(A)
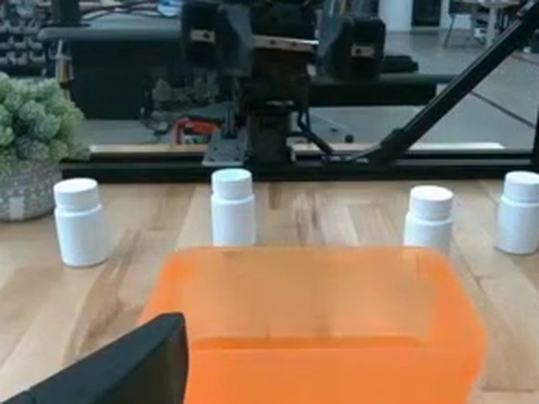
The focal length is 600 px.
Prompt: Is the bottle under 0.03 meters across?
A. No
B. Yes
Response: A

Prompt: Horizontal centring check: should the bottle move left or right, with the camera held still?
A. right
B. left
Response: A

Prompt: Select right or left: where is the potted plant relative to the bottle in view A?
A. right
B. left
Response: B

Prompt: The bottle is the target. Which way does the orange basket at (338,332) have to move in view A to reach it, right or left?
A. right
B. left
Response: B

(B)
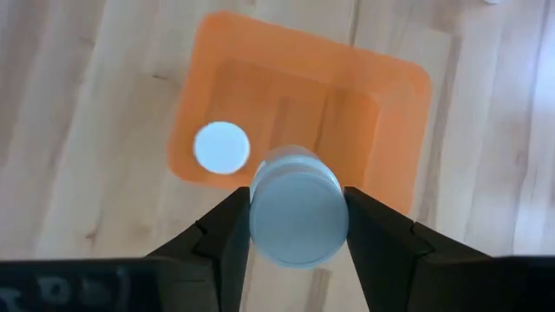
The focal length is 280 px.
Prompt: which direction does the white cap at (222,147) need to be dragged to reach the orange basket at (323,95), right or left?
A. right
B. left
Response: A

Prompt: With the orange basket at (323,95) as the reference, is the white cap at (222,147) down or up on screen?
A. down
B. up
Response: A

